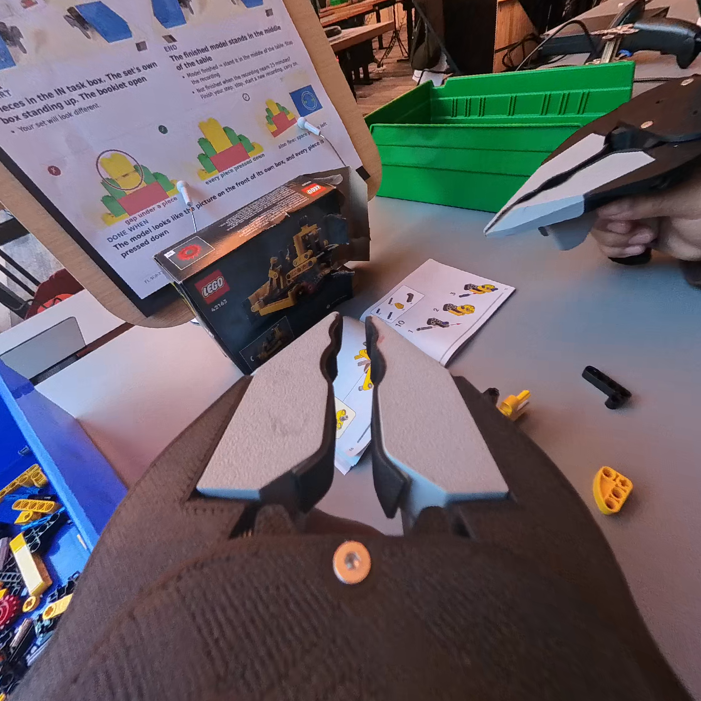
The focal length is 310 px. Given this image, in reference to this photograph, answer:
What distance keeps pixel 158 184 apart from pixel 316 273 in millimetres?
150

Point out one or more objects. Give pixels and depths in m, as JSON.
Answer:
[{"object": "blue bin", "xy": [45, 437], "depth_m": 0.176}]

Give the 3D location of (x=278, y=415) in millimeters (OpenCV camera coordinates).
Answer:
(-19, 17, 82)

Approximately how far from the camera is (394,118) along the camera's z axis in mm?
477

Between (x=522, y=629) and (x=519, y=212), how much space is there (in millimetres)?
258

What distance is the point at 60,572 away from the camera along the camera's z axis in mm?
215

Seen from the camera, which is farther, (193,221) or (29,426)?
(193,221)

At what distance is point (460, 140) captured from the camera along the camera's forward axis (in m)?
0.353

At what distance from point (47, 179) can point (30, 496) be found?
0.804 ft

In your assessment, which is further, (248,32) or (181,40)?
(248,32)

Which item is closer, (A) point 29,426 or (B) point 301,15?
(A) point 29,426

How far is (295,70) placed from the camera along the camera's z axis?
317 mm

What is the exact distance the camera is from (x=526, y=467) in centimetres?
6.9

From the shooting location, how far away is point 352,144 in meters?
0.358

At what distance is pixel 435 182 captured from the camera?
41.5cm

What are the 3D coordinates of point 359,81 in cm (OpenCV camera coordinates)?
(13.0, -348.8, 396.0)

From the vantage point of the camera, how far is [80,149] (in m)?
0.235

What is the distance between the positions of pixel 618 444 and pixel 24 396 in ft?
1.279
